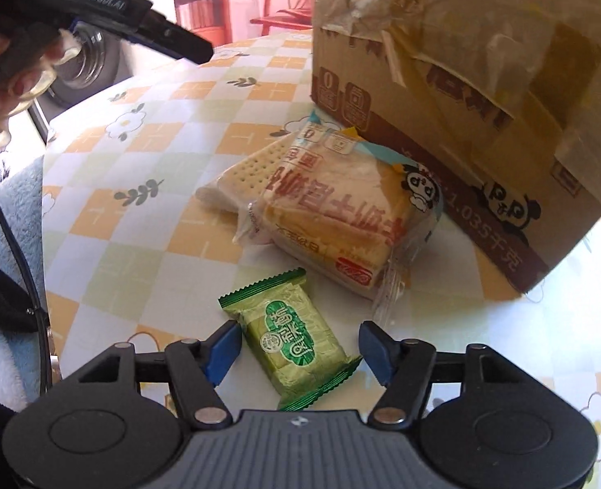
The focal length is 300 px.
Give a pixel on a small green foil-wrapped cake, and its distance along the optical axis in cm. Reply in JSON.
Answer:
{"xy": [293, 336], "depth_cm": 13.1}

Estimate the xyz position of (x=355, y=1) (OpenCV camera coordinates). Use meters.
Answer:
(0.043, -0.192, 0.180)

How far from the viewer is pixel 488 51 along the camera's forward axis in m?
0.121

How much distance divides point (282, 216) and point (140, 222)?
0.417 feet

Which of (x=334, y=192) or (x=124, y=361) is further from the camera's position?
(x=334, y=192)

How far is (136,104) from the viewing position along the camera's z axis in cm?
34.0

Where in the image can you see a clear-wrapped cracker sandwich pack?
(334, 213)

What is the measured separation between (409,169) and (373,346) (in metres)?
0.105

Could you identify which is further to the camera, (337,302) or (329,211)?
(337,302)

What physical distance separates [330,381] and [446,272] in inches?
4.51

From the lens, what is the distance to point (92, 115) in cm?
33.7

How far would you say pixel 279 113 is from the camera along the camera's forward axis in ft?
1.002

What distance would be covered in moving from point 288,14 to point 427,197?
907 millimetres

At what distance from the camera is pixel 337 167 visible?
166mm

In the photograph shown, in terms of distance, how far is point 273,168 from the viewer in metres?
0.221

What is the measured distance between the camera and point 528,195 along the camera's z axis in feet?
0.474

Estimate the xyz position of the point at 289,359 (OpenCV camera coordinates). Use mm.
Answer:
(-5, 49, 124)

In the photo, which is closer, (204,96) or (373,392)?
(373,392)

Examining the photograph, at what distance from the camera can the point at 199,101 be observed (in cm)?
33.0
